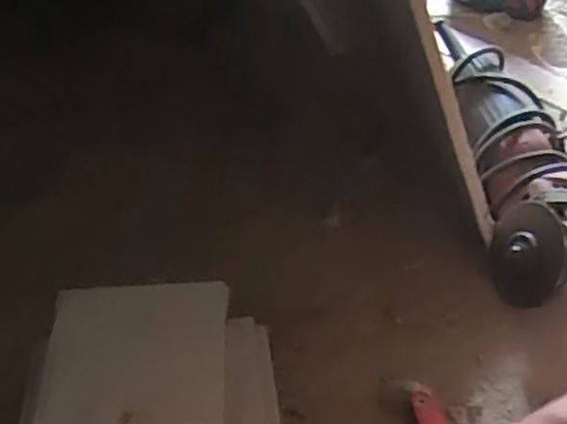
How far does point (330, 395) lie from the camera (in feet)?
1.627

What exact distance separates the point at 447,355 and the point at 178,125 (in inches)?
17.23

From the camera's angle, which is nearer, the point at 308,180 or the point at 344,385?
the point at 344,385

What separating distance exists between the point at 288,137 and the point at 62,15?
0.893 feet

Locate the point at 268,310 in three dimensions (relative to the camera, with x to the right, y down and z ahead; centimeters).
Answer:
(-1.0, 7.2, 55.2)

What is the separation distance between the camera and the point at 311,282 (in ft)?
1.894

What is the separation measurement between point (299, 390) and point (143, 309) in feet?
0.387

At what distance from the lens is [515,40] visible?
0.840 m

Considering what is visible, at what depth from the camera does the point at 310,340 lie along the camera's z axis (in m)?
0.530

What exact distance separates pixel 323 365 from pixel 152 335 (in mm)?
124

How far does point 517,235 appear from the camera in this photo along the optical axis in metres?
0.521

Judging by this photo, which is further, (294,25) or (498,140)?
(294,25)

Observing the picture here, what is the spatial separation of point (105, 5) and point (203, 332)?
0.484 metres

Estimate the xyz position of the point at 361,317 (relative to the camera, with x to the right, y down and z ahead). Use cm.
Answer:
(5.8, 7.7, 54.6)

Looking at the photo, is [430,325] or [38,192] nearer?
[430,325]

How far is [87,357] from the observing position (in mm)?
432

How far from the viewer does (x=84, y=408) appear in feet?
1.344

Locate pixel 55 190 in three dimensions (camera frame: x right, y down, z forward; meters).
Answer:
(-0.188, -0.018, 0.646)

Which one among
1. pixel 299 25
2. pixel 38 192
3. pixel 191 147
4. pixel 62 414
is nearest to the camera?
pixel 62 414

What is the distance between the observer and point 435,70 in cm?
44.5

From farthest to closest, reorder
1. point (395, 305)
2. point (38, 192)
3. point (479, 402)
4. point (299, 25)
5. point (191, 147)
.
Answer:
1. point (191, 147)
2. point (299, 25)
3. point (38, 192)
4. point (395, 305)
5. point (479, 402)

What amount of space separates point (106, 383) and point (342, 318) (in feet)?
0.620

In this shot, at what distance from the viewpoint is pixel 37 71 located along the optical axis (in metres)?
0.831
